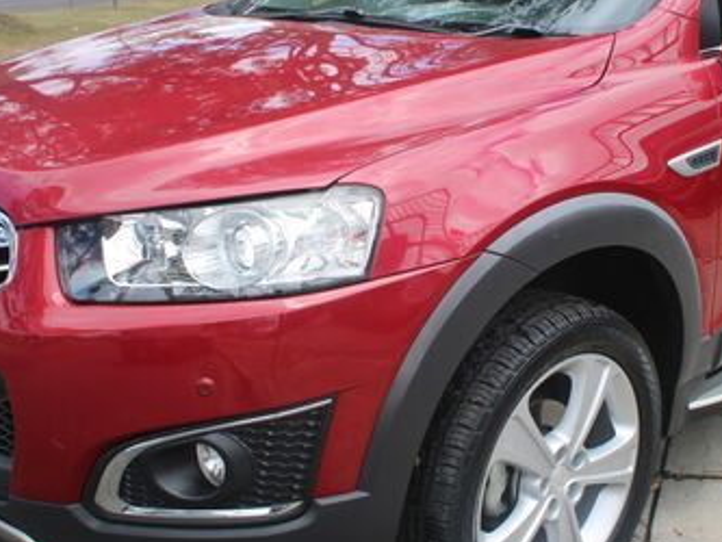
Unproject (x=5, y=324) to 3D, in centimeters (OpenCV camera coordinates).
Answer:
(-62, 9, 209)

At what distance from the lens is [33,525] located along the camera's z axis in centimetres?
219

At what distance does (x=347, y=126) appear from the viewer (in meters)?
2.21

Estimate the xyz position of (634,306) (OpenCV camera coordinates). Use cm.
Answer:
(66, 9, 276)

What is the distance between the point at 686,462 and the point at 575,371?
3.46 feet

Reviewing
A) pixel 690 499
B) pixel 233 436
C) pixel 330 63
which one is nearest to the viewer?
pixel 233 436

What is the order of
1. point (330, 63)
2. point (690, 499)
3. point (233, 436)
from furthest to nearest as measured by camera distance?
point (690, 499) > point (330, 63) > point (233, 436)

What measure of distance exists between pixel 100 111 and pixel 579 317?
1.08m

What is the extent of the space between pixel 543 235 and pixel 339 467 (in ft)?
1.96

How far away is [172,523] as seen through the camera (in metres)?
2.12

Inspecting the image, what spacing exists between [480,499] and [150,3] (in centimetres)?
2013

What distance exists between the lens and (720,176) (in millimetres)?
2674

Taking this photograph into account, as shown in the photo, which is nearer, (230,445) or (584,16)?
(230,445)

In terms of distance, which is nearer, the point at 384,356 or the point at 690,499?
the point at 384,356

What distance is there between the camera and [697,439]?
3484 millimetres

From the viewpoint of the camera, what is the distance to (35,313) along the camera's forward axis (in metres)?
2.06

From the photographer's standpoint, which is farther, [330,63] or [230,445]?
[330,63]

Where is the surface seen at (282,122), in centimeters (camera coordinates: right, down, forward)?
(-15, -28, 223)

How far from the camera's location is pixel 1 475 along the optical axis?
221 centimetres

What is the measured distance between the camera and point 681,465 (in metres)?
3.32

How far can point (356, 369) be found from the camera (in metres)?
2.04

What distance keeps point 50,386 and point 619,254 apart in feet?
4.05

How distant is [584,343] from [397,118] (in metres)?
0.62
